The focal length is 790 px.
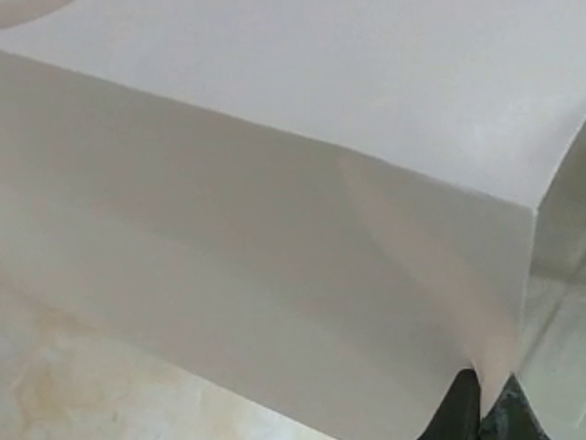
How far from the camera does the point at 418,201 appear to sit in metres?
0.101

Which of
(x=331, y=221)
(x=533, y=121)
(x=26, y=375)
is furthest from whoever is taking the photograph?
(x=26, y=375)

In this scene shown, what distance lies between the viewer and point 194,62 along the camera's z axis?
0.123m

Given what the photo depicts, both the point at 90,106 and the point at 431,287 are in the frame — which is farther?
the point at 90,106

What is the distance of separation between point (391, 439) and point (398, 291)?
0.057 m

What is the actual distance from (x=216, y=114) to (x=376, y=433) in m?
0.083

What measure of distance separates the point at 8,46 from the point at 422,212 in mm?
76

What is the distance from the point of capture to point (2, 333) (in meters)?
0.328

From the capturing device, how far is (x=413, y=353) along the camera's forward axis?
5.22 inches

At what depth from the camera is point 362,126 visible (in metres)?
0.105

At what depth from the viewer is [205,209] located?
139 millimetres

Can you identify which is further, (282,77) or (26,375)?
(26,375)

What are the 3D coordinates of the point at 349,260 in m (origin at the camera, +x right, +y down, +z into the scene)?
(0.009, 0.006, 0.123)

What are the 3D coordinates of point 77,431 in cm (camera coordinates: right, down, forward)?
(-8.2, 8.4, 33.1)

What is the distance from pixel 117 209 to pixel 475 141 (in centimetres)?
8.3

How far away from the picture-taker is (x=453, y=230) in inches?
3.99

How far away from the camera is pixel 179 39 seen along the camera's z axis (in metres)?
0.127

